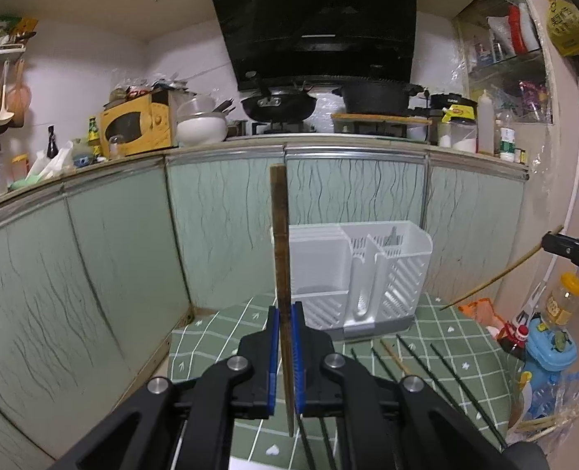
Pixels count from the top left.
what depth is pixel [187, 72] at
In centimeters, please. 121.5 cm
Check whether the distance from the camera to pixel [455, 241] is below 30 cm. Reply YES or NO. NO
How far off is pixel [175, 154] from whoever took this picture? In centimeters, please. 81.6 cm
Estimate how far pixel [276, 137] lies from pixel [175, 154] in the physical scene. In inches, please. 14.4 in
